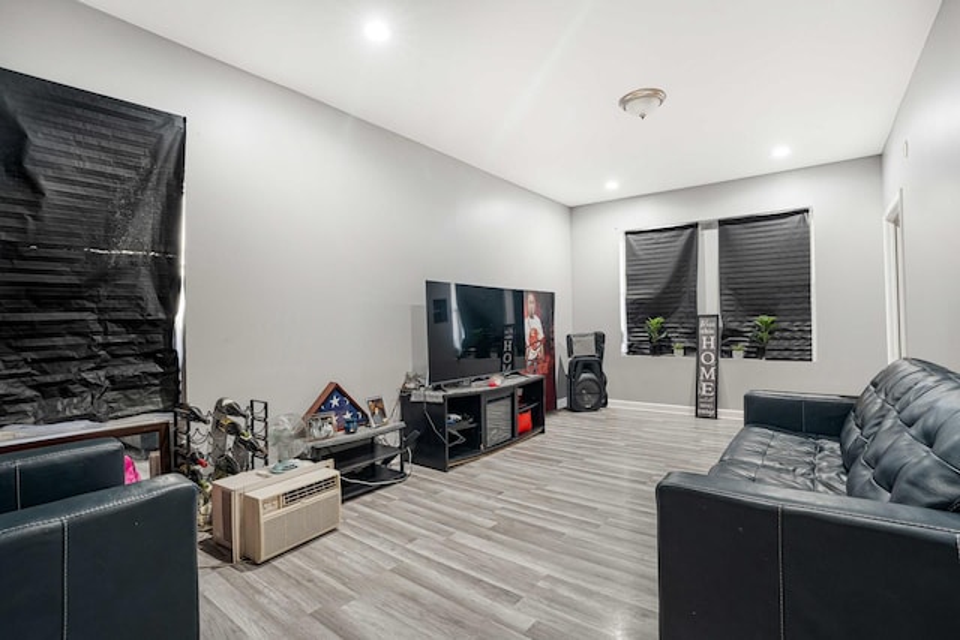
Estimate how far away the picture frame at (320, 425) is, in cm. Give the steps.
Opposite edges: (305, 426), (336, 425)
Actual size ≈ 19.4 cm
Apparent size = √((336 − 305)² + (426 − 425)²) = 31 px
Focal length ≈ 470 px
Depth = focal length × actual size ÷ apparent size = 470 × 19.4 ÷ 31 = 294.1 cm
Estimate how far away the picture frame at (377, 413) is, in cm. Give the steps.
Opposite edges: (374, 397), (380, 426)
Actual size ≈ 21.8 cm
Apparent size = √((380 − 374)² + (426 − 397)²) = 30 px
Depth = focal length × actual size ÷ apparent size = 470 × 21.8 ÷ 30 = 341.5 cm
